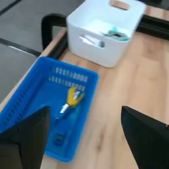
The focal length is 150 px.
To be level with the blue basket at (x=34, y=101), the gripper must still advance 16 centimetres.
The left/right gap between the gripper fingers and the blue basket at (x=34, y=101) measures 8 centimetres to the left.
